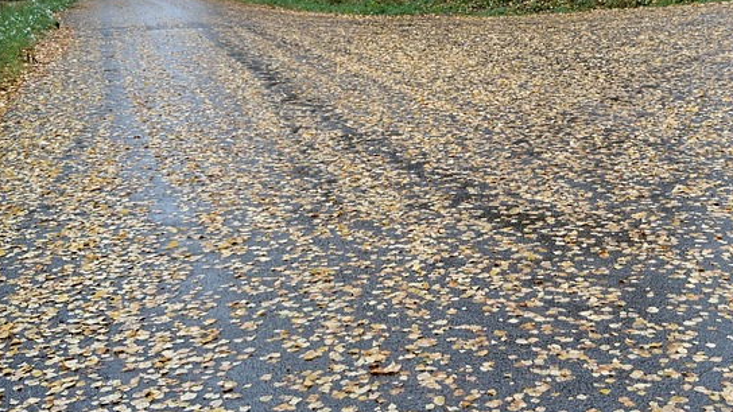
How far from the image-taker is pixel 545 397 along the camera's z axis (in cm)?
457

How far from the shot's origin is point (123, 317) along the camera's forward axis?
6.08 m

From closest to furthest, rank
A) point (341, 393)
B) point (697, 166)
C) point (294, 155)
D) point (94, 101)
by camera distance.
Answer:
point (341, 393)
point (697, 166)
point (294, 155)
point (94, 101)

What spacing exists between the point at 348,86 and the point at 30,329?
7.66 m

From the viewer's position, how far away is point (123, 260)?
7.05 m

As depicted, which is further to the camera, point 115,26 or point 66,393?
point 115,26

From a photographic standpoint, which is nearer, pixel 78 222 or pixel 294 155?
pixel 78 222

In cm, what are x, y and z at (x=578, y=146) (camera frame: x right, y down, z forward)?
(228, -64, 890)

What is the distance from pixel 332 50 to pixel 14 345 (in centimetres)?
1180

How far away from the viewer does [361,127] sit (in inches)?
413

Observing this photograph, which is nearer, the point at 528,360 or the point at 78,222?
the point at 528,360

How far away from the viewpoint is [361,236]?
705 centimetres

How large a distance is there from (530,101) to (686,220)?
4.62m

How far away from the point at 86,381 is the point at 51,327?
2.91ft

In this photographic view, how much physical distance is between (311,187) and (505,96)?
4126 millimetres

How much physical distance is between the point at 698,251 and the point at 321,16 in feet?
63.0

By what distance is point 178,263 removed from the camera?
6.89 m

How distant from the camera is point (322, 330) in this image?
220 inches

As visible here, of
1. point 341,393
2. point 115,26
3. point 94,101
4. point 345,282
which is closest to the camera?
point 341,393

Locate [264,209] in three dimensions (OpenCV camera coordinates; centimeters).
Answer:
(-87, 1, 788)

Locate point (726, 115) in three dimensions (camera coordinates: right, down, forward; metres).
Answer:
(4.14, -1.04, 9.30)

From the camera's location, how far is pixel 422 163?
28.9ft

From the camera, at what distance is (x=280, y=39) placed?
19005 millimetres
